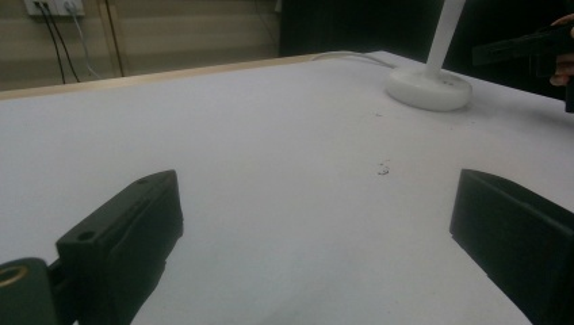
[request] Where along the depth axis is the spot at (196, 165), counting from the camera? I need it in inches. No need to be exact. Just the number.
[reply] 10
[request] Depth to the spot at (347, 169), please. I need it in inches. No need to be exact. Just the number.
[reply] 10
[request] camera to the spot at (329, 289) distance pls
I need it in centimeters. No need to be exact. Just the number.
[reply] 16
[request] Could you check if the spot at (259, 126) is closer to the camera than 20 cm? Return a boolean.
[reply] False
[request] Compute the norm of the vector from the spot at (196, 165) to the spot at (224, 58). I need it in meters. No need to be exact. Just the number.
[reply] 1.55
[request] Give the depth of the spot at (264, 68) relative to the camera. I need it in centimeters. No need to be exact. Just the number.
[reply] 49
